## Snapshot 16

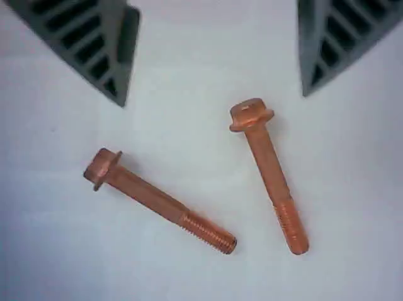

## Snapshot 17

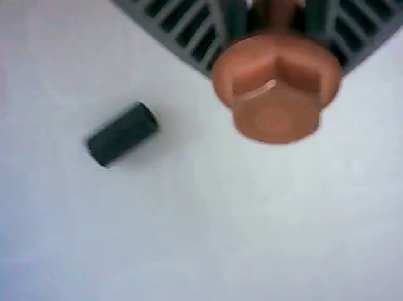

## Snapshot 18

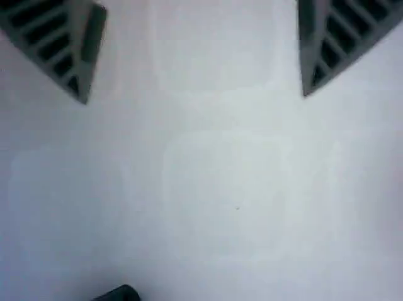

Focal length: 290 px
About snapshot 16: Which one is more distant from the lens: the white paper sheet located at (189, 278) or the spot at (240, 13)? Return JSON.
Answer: {"estimate": "spot at (240, 13)"}
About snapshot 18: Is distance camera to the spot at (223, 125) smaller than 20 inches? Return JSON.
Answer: {"estimate": true}
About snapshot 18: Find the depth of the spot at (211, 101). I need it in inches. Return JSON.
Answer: {"estimate_in": 9.4}
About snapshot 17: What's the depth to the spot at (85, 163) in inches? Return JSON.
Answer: {"estimate_in": 11.8}
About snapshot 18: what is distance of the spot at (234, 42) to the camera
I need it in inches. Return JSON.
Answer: {"estimate_in": 9.6}
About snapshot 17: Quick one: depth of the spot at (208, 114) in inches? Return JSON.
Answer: {"estimate_in": 12.2}
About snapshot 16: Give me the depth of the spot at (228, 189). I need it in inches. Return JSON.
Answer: {"estimate_in": 10.5}
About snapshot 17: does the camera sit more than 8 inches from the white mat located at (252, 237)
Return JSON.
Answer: {"estimate": true}
